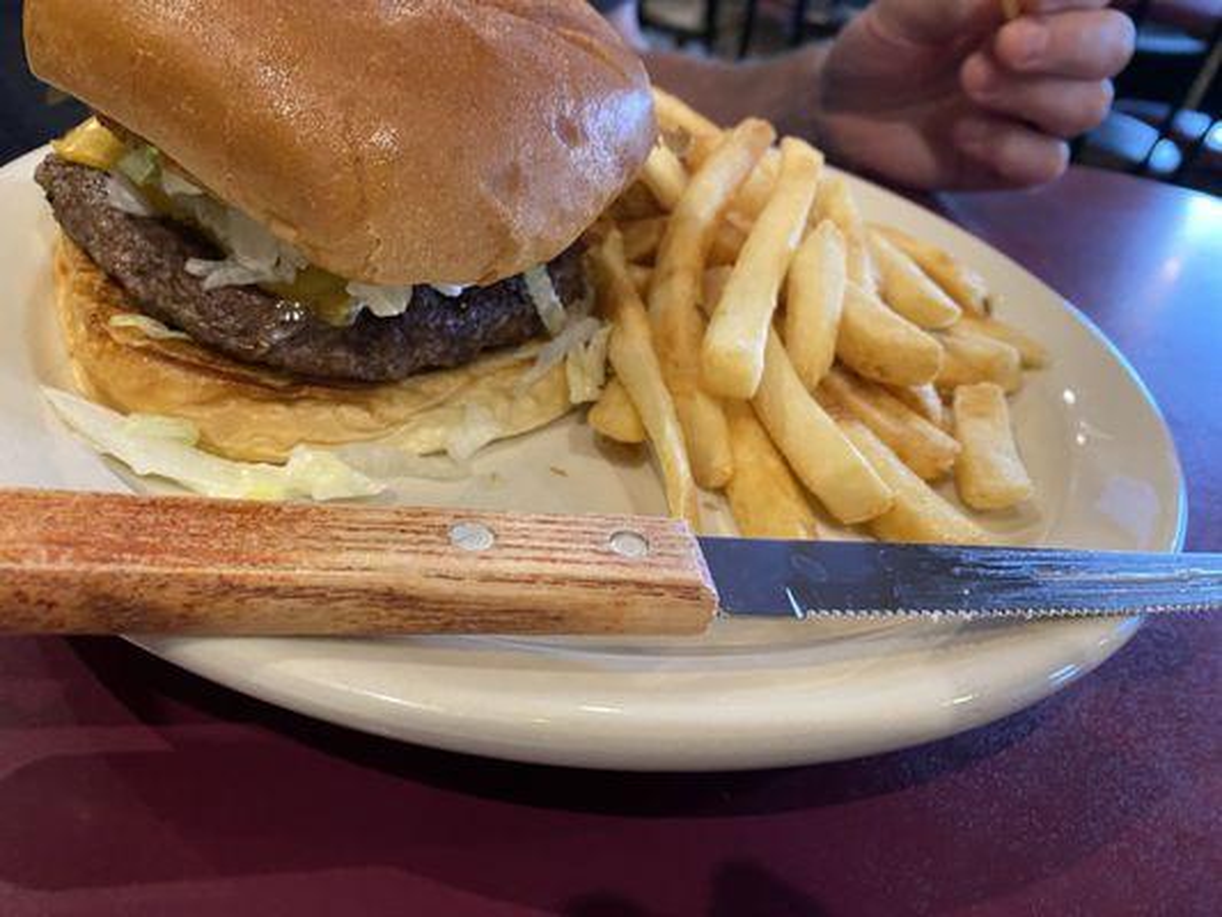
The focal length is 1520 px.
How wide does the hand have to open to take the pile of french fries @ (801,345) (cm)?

11.0 cm.

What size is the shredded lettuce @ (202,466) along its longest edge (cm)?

7.2 cm.

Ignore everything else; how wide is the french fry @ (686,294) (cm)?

1.1 cm.

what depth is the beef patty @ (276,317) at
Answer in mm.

318 mm.

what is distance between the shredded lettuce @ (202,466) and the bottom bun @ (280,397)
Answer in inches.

0.9 in.

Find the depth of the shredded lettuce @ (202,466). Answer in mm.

314 mm.

